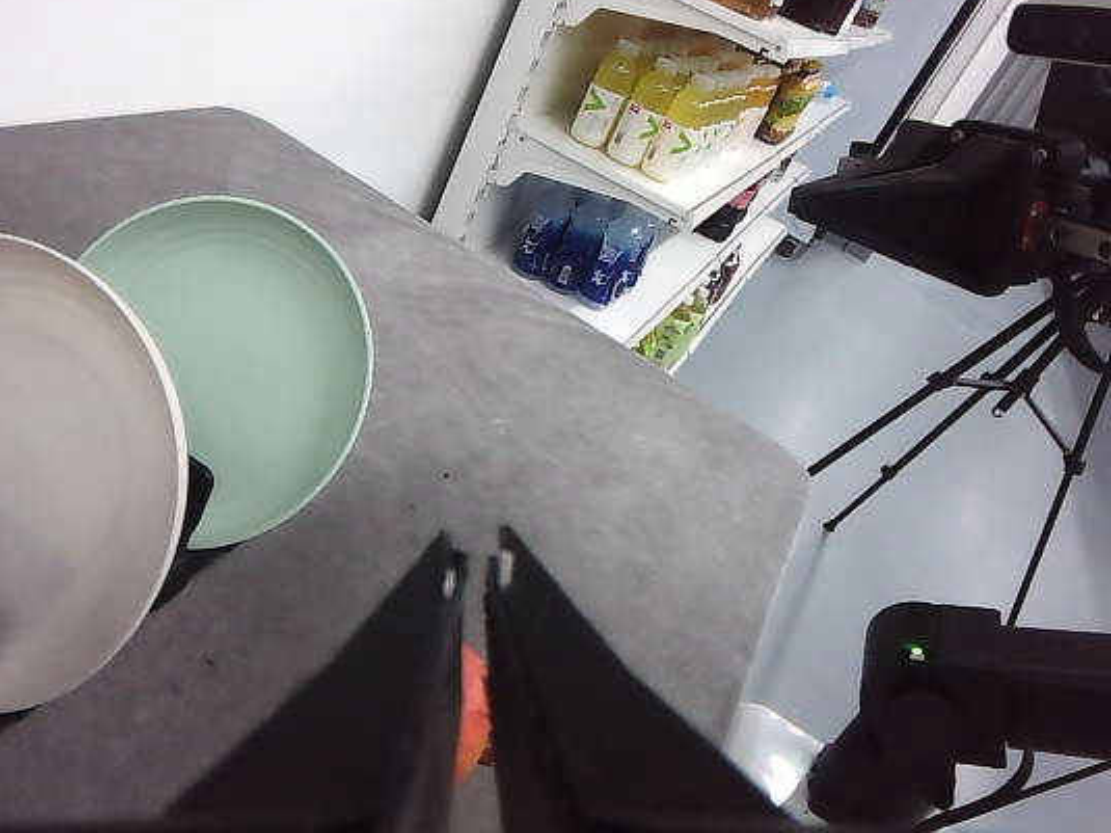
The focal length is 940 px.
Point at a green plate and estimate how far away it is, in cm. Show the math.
Position in the image: (250, 304)
Endpoints: (191, 197), (305, 500)
Apparent size = √((305 − 191)² + (500 − 197)²) = 324 px
Actual size ≈ 19.3 cm
Distance = focal length × actual size ÷ apparent size = 940 × 19.3 ÷ 324 = 56.0 cm
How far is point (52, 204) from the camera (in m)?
0.81
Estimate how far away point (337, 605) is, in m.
0.56
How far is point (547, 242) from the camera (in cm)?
196.5
